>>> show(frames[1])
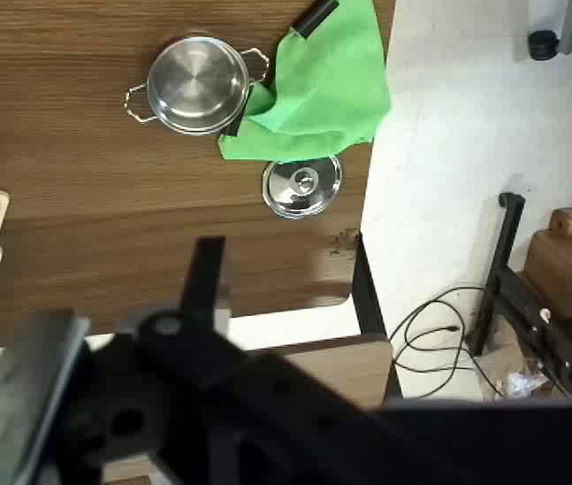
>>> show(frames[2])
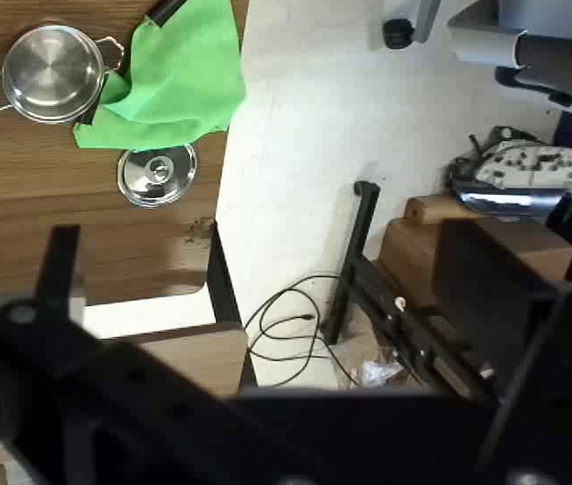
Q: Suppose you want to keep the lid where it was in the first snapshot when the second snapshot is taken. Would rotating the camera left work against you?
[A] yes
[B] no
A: [B] no
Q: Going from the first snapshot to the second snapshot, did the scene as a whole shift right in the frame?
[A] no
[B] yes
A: [A] no
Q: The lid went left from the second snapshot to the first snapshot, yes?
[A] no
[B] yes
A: [A] no
